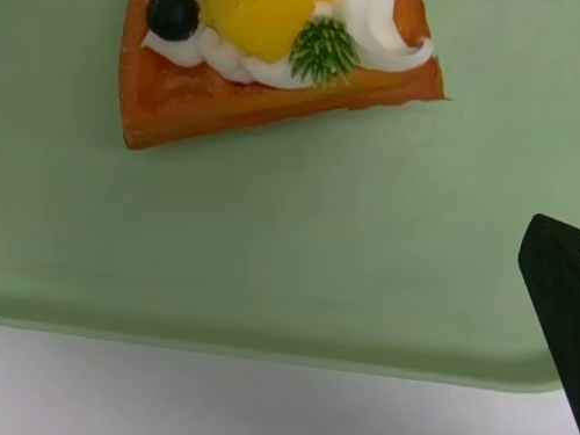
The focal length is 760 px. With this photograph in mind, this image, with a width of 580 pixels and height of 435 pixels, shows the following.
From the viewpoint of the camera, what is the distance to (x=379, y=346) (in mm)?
233

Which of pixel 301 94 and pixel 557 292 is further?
pixel 301 94

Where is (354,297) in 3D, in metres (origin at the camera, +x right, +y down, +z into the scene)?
(0.018, 0.024, 0.231)

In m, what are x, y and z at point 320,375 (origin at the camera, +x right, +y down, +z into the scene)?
(0.009, 0.049, 0.235)

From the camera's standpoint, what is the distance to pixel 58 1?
0.729 ft

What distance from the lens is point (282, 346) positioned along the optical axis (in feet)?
0.76

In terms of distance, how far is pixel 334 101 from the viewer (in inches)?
7.89

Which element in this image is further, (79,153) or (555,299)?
(79,153)

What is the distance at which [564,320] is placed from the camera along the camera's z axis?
11.1 cm

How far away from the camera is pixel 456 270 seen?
230 millimetres

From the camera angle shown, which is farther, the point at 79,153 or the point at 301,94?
the point at 79,153

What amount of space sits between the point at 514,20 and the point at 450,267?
2.78 inches

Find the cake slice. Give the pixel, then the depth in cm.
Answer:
(275, 2), 16.9 cm

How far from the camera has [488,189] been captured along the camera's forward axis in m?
0.23

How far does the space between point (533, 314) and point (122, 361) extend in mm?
125

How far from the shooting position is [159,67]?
18.9 cm

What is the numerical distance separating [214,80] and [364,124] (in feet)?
0.18

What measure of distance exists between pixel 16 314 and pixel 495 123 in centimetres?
15.5
